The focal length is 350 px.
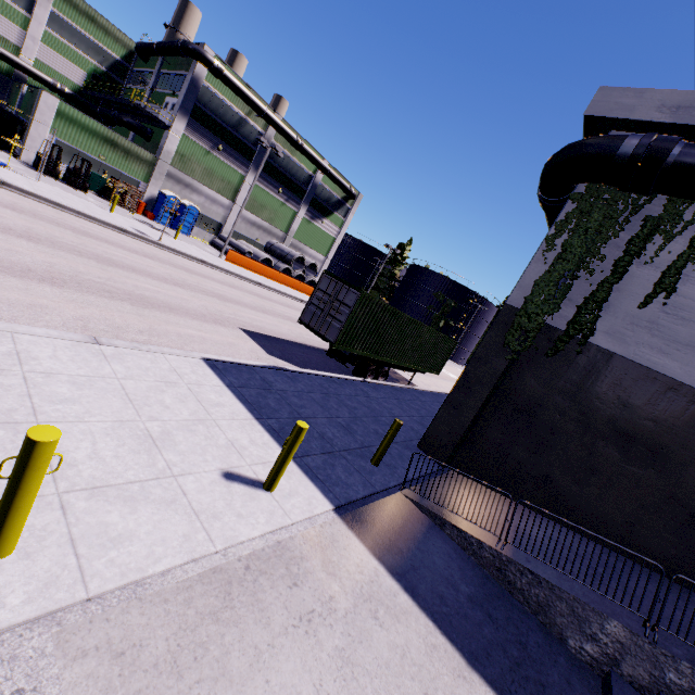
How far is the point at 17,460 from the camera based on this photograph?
270 cm

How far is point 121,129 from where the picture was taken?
37.7 m

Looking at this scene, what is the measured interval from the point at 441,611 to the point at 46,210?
2101 cm

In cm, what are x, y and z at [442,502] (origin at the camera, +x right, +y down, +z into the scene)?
(210, 342, 769)

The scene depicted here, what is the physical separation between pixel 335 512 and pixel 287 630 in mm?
2224

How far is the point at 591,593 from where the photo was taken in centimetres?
584

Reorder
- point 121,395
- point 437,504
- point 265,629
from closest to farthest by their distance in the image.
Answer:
point 265,629, point 121,395, point 437,504

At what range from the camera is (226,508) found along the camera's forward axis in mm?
4598

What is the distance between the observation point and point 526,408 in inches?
374

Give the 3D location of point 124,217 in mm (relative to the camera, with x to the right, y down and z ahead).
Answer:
(-15081, -8770, 23484)

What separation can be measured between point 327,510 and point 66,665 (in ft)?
11.7

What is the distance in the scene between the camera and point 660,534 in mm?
7633

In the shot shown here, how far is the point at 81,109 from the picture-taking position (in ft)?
123

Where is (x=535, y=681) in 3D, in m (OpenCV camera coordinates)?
(2.49, 4.41, 4.59)

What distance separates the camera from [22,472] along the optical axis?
2701mm

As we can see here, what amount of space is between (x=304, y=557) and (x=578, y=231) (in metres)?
9.65

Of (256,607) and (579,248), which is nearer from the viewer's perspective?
(256,607)

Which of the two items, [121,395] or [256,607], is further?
[121,395]

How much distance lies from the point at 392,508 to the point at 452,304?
55.6m

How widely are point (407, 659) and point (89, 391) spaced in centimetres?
567

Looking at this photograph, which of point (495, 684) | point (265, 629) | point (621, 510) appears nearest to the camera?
point (265, 629)

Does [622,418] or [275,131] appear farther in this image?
[275,131]

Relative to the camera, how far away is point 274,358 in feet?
40.8
